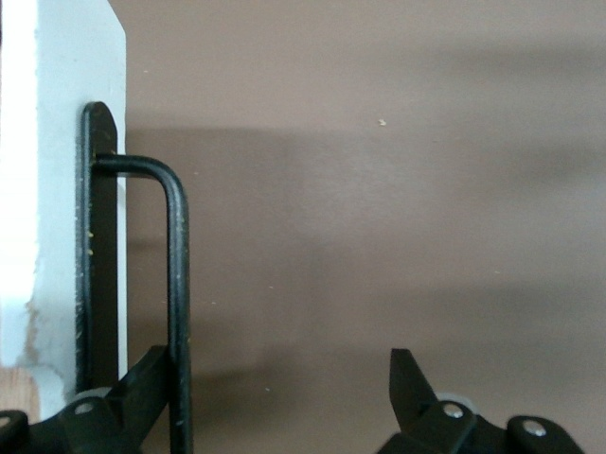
What's the distance from my viewpoint to pixel x=456, y=25?
A: 61.3 centimetres B: 115.8 centimetres C: 32.5 centimetres
=> C
What's the distance from my viewpoint to the white panel at x=57, y=189?
A: 12.8 centimetres B: 6.7 centimetres
=> A
What's the distance from my viewpoint to pixel x=448, y=310?
A: 17.2 centimetres B: 9.5 centimetres C: 31.0 centimetres D: 5.3 centimetres
=> C
What's the distance from my viewpoint to pixel x=585, y=363?
A: 54.1 centimetres B: 32.0 centimetres
=> B
What's the distance from my viewpoint to pixel x=113, y=367?
A: 1.4 centimetres B: 3.1 centimetres C: 14.8 centimetres D: 6.8 centimetres
=> C
